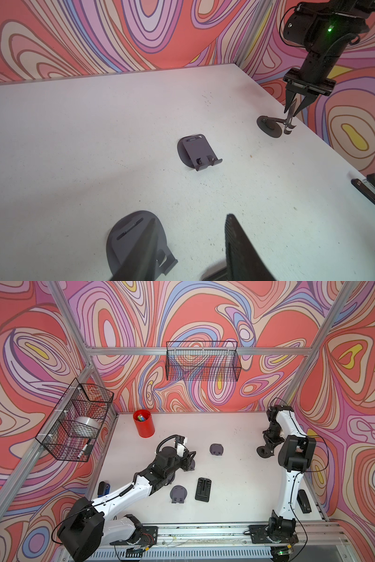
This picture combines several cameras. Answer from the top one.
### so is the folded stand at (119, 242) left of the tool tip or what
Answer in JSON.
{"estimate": true}

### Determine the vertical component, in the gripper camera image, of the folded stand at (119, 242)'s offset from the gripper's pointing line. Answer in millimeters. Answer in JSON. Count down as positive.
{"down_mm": 130}

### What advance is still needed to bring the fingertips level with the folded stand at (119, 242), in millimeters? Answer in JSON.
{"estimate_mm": 69}

